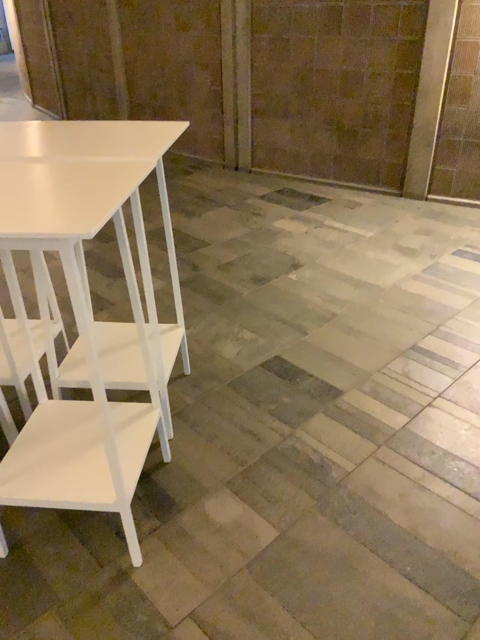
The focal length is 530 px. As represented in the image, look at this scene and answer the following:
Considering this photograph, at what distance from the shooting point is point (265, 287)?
11.3ft

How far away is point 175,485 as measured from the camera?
2020 millimetres

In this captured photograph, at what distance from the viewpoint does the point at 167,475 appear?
2.07 m

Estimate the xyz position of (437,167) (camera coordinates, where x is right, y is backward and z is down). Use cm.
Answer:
(175, -470, -129)

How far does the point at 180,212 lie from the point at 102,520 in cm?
328

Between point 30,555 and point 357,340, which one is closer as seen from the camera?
point 30,555

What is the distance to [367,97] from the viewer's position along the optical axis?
15.6ft

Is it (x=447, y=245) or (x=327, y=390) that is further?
(x=447, y=245)

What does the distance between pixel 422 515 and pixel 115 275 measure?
2.45 meters

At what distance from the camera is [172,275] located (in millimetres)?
2363

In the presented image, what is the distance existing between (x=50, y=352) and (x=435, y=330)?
2.02 metres

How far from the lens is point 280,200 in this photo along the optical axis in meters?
4.98

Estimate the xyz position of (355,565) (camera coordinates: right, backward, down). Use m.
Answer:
(0.38, -1.72, 0.82)

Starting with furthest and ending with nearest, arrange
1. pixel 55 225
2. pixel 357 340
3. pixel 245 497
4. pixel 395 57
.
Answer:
1. pixel 395 57
2. pixel 357 340
3. pixel 245 497
4. pixel 55 225

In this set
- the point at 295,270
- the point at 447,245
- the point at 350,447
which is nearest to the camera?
the point at 350,447

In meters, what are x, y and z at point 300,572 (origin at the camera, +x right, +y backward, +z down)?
(0.20, -1.70, 0.83)

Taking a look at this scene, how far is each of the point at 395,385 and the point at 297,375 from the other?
47 cm

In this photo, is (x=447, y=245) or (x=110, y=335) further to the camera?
(x=447, y=245)

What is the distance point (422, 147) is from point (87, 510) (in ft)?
13.7

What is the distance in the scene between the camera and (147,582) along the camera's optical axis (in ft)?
5.50

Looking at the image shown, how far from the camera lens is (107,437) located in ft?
5.91

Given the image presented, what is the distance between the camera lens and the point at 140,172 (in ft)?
4.92

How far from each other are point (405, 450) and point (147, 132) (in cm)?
161
